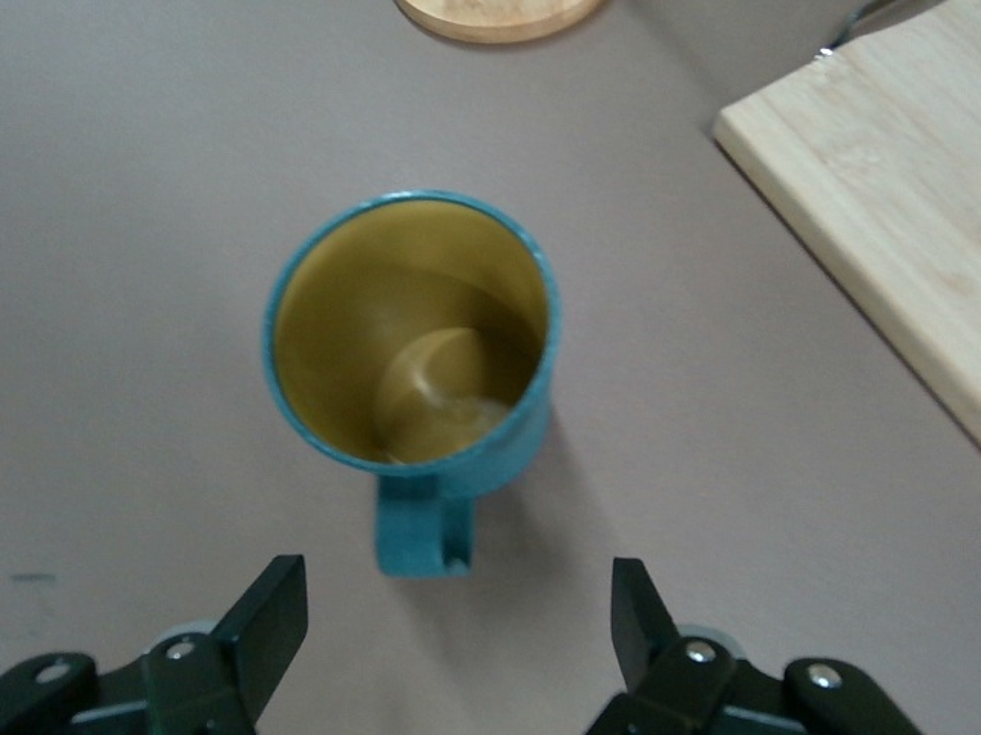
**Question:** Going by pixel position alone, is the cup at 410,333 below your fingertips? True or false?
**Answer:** False.

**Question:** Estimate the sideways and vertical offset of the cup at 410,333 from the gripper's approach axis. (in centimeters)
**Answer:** left 2.6, then up 7.2

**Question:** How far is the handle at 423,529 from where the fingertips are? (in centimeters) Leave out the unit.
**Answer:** 2.4

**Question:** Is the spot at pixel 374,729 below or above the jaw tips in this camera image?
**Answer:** Below.

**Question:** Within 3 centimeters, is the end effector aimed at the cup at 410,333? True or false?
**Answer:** False.

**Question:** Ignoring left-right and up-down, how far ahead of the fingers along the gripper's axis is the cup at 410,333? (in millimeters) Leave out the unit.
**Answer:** 95

